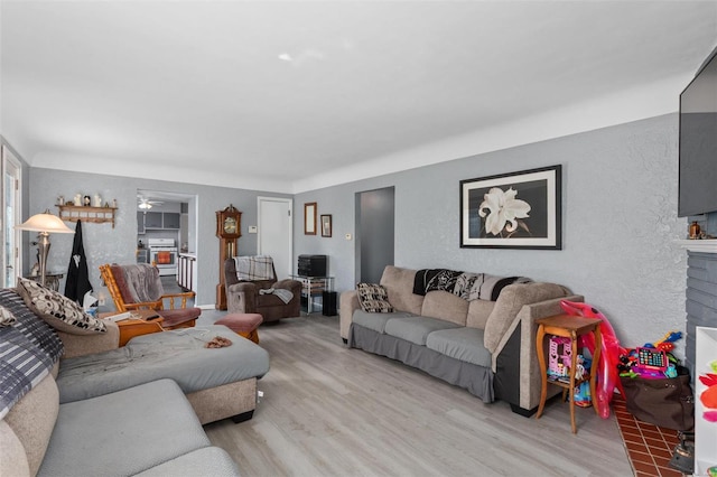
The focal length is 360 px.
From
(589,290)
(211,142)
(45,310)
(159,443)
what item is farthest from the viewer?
(211,142)

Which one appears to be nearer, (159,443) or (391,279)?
(159,443)

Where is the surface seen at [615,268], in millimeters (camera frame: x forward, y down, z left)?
(3004, 248, -2150)

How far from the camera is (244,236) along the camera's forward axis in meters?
6.88

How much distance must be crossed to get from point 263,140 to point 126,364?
2.92m

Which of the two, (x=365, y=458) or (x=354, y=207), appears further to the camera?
(x=354, y=207)

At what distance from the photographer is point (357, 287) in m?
4.43

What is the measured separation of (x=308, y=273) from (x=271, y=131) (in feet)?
9.59

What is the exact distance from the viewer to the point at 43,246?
3893mm

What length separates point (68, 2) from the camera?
1.83 m

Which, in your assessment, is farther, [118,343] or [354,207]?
[354,207]

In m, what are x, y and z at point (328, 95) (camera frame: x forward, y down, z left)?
(3.02, -1.20, 0.25)

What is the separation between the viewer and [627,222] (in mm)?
2928

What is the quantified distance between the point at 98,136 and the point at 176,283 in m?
6.26

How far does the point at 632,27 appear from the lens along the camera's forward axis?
205 cm

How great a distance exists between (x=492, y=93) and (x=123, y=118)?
349cm

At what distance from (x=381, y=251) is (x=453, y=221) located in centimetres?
247

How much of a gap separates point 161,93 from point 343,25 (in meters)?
1.80

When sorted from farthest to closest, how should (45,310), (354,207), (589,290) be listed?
(354,207), (589,290), (45,310)

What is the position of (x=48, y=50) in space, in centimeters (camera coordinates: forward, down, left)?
(229, -120, 198)

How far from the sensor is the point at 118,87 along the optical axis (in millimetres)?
2850

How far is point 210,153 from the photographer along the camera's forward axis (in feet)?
16.7

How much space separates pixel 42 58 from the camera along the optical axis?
240 cm
